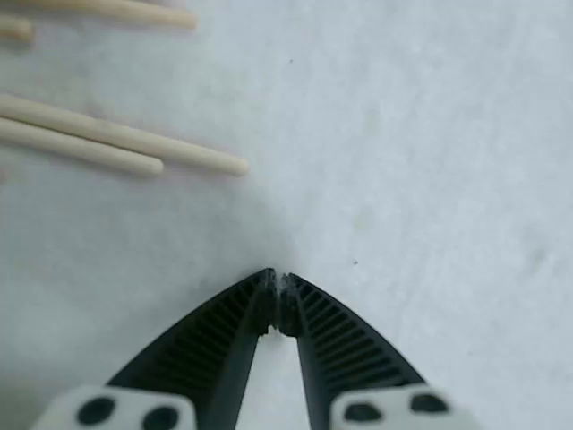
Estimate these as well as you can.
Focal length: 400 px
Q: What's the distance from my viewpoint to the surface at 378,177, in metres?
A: I'd say 0.144 metres.
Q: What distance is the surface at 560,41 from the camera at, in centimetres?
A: About 14.6 centimetres from the camera.
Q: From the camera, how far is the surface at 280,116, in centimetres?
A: Roughly 13.6 centimetres.
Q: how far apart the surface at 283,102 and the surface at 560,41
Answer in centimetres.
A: They're about 10.4 centimetres apart.
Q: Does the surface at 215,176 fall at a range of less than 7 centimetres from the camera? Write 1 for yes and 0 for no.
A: 0
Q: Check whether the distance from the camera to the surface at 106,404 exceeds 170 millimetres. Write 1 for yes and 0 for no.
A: 0
